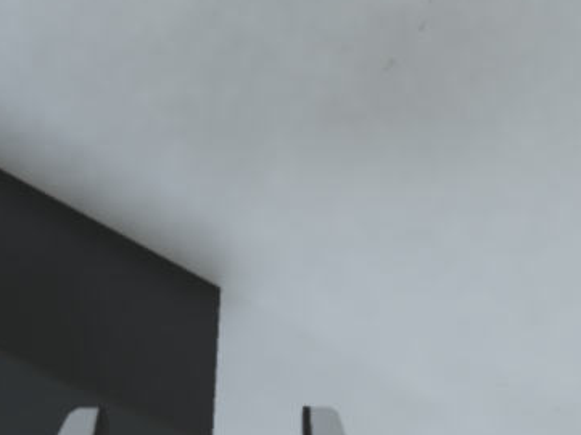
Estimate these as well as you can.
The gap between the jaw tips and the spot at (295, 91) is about 2.6 inches.
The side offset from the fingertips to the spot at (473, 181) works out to 2.2 inches to the right.
